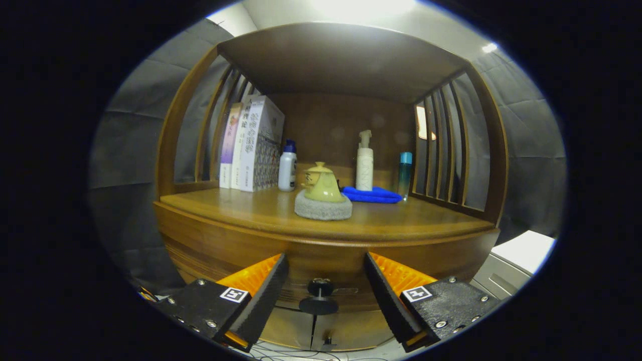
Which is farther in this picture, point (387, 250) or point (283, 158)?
point (283, 158)

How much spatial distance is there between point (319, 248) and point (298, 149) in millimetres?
406

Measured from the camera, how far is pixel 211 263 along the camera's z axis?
145 mm

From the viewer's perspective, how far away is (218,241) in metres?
0.145

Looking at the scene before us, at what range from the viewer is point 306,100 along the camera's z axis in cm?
46.9

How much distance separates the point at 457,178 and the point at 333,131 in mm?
378

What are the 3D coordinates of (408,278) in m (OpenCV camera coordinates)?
(0.058, 0.073, 0.087)

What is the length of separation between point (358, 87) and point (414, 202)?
0.405 metres

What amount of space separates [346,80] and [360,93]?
0.297 feet

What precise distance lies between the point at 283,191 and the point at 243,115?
0.231m

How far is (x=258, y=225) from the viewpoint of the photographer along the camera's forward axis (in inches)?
5.98

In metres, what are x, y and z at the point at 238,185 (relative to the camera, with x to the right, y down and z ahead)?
(-0.197, -0.005, 0.336)

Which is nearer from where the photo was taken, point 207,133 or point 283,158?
point 207,133

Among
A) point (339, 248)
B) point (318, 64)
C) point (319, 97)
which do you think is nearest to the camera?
point (339, 248)

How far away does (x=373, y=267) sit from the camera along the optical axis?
115 mm

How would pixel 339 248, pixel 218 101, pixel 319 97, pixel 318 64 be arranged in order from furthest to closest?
pixel 319 97
pixel 318 64
pixel 218 101
pixel 339 248

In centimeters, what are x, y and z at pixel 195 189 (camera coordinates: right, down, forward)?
(-25.8, 0.5, 25.3)

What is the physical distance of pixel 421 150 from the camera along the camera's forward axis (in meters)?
0.438

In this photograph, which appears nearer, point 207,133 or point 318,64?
point 207,133

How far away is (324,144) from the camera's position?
487mm

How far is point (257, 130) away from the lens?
0.307m

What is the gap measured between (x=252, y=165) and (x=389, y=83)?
0.435 m

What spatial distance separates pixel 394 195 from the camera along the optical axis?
0.330 metres
